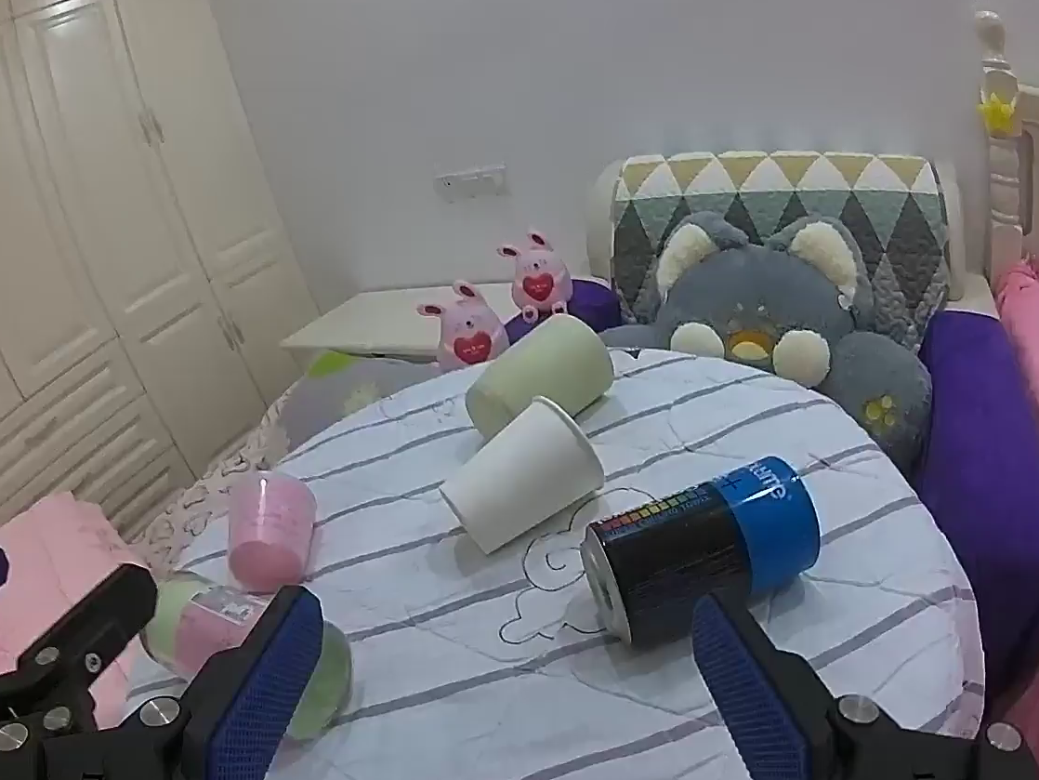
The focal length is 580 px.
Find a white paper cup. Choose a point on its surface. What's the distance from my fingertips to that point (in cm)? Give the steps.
Where the fingertips would meet: at (509, 604), depth ≈ 12.9 cm
White paper cup: at (538, 466), depth ≈ 34.3 cm
Forward = object depth - fingertip depth = 34.3 - 12.9 = 21.4 cm
Right of the fingertips ≈ 1.9 cm
Down from the fingertips ≈ -2.4 cm
Straight-line distance = sqrt(forward^2 + right^2 + down^2) = sqrt(21.4^2 + 1.9^2 + (-2.4)^2) = 21.6 cm
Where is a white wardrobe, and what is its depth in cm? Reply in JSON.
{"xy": [37, 281], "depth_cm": 129.7}
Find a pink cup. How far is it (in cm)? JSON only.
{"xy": [274, 508], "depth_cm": 37.8}
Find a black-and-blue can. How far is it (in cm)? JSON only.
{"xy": [744, 533], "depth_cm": 24.8}
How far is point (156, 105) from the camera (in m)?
1.47
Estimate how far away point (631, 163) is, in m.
1.09
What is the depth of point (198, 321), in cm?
180.4
